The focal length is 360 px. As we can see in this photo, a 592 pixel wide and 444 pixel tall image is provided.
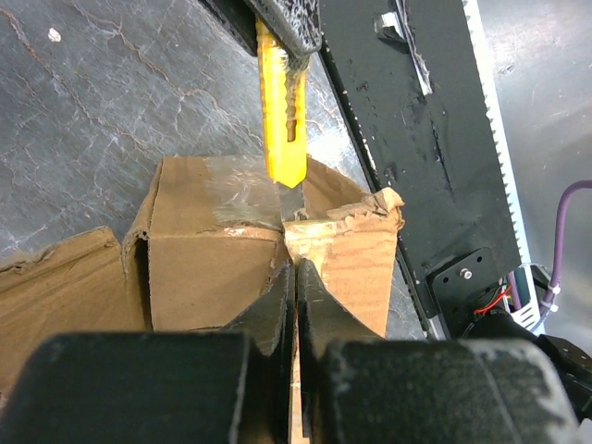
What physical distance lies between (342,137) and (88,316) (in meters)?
0.219

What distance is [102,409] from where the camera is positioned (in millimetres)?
30

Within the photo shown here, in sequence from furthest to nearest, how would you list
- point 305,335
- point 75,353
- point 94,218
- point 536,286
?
point 536,286 → point 94,218 → point 305,335 → point 75,353

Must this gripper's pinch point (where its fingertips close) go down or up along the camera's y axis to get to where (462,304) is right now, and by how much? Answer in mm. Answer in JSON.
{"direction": "down", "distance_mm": 63}

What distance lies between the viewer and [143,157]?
250 millimetres

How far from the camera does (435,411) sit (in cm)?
3.0

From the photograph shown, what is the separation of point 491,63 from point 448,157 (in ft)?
0.276

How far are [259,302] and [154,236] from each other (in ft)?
0.197

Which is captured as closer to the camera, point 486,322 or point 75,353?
point 75,353

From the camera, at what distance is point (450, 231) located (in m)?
0.339

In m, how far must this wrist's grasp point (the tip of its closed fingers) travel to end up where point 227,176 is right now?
0.089

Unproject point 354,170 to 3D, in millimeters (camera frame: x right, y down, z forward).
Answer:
(44, -43, 297)

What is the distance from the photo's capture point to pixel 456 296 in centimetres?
35.7

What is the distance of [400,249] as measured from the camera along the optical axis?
0.335m

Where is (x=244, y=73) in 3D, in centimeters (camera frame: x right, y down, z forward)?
(-3.9, -10.4, 25.2)

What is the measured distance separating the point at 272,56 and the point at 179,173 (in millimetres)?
108

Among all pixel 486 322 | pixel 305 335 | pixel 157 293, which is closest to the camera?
pixel 305 335

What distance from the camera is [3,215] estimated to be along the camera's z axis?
236 millimetres

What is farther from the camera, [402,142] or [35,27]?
[402,142]

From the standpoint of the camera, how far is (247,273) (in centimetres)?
15.3

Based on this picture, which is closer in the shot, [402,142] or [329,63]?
[329,63]

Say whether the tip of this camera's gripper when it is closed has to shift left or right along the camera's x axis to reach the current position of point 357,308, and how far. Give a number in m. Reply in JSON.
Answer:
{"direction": "right", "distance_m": 0.028}

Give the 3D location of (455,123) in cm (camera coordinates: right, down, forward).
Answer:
(13.1, -8.5, 30.5)

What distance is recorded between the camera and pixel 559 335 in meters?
0.437

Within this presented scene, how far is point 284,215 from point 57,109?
181 millimetres

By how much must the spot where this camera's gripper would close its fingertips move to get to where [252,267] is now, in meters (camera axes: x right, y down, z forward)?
(-0.019, 0.000, 0.003)

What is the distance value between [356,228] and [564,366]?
23.8cm
